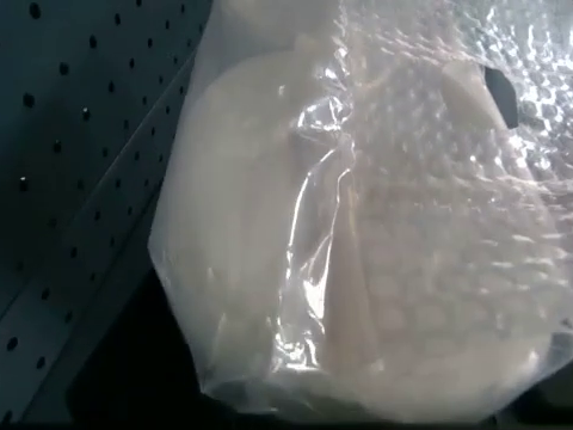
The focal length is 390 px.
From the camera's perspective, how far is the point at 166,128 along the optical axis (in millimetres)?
311

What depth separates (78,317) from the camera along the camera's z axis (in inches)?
8.86

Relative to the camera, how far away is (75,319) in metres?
0.223

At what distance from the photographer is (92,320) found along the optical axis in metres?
0.231
